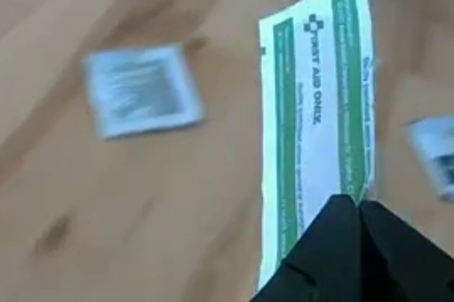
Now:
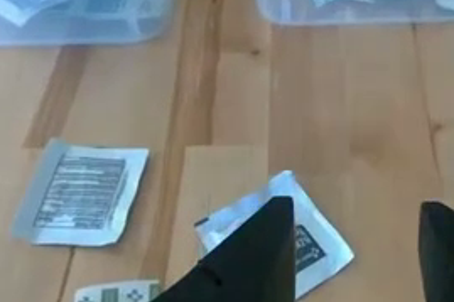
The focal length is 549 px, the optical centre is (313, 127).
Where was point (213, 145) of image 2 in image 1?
[421, 78]
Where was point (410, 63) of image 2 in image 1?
out of view
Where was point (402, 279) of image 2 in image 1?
out of view
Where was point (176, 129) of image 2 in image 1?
[395, 56]
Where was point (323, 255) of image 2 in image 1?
out of view
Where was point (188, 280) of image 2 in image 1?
on the gripper
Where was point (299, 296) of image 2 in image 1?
out of view
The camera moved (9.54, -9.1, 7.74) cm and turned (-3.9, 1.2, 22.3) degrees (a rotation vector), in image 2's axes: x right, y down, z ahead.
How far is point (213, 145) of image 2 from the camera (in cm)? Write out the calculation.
In image 1: (421, 78)
Lens distortion: small
With the camera's turn undone = (421, 78) rotated by (3.9, -1.2, -22.3) degrees = (376, 6)
Shift in x = 376 - 213 = 163 px
Pixels from centre = 376 - 313 = 63 px
Depth = (focal length * move right - pixels from centre * move ahead) / shift = (549 * 9.54 - 63 * 7.74) / 163 = (5237.46 - 487.62) / 163 = 4749.84 / 163 = 29.1 cm
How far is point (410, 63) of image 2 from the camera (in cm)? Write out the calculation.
In image 1: out of view, so can't triangulate
Estimated depth ≈ 33.6 cm
